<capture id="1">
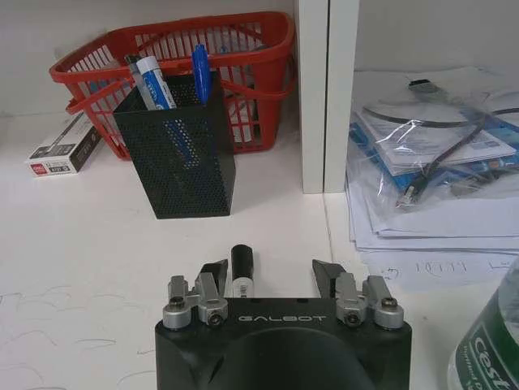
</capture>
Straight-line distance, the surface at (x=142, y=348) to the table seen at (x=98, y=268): 9.1cm.
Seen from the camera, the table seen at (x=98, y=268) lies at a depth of 26.5cm.
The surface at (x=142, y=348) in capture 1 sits 20.8cm from the camera.
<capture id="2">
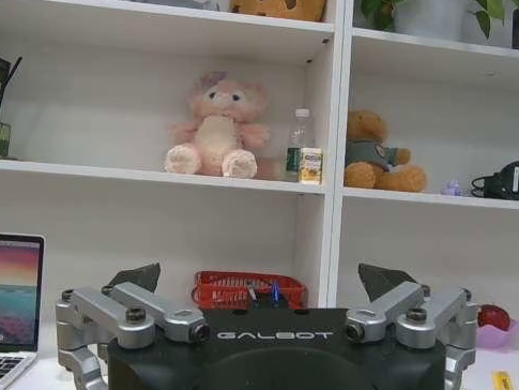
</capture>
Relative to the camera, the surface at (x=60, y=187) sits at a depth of 102.2cm.
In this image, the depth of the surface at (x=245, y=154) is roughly 87.2cm.
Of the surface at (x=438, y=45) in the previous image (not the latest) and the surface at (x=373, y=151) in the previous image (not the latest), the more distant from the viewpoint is the surface at (x=438, y=45) in the previous image (not the latest).
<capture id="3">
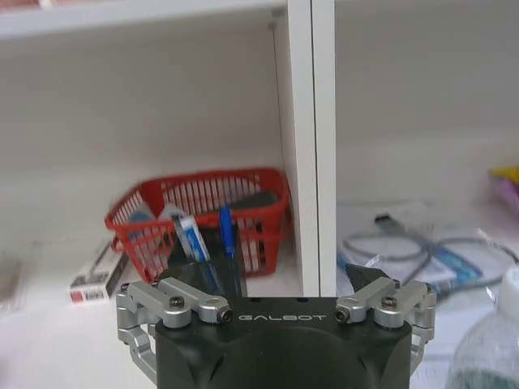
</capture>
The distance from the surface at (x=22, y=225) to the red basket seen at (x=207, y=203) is 36.5cm.
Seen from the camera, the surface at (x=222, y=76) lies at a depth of 49.7cm.
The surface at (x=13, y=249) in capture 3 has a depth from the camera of 59.5cm.
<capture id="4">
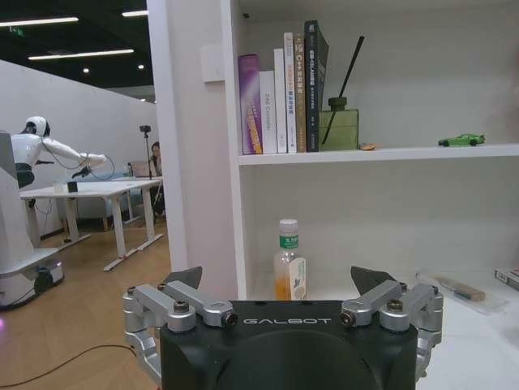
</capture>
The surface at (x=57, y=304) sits 235.1cm from the camera.
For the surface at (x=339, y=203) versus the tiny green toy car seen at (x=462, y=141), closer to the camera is the tiny green toy car seen at (x=462, y=141).
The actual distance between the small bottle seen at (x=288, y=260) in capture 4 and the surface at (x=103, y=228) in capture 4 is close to 420.6cm.
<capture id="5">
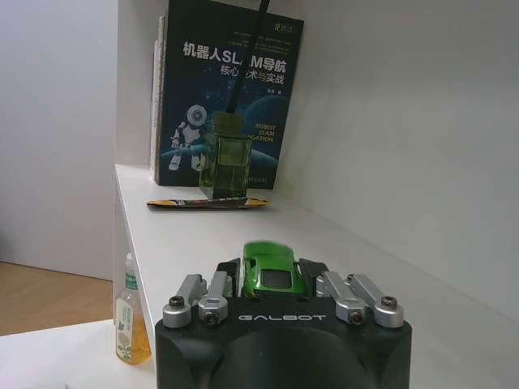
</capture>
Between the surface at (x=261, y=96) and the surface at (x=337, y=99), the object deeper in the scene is the surface at (x=261, y=96).
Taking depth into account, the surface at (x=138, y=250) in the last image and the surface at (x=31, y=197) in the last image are 208.3cm apart.
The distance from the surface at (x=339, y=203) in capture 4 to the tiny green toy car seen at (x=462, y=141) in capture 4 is 32.4cm.
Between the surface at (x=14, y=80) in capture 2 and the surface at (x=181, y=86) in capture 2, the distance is 41.7cm.
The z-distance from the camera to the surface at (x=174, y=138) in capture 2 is 97.1cm.
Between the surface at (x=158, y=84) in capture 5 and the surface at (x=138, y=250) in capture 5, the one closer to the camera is the surface at (x=138, y=250) in capture 5.
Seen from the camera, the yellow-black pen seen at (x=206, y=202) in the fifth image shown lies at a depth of 38.7cm.
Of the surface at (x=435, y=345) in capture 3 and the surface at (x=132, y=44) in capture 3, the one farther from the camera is the surface at (x=132, y=44) in capture 3.
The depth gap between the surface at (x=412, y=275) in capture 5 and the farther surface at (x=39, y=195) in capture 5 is 164.3cm.
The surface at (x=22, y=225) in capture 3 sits 60.4cm from the camera.
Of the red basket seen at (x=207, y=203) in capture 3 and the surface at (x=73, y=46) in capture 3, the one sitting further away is the red basket seen at (x=207, y=203) in capture 3.
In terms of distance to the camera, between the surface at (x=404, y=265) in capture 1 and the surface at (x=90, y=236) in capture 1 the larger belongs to the surface at (x=90, y=236) in capture 1.
